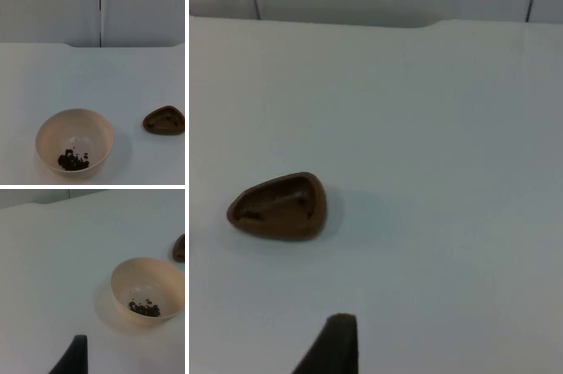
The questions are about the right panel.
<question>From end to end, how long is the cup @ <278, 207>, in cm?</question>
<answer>Maybe 10 centimeters.</answer>
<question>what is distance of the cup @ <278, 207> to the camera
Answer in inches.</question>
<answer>It's about 20 inches away.</answer>
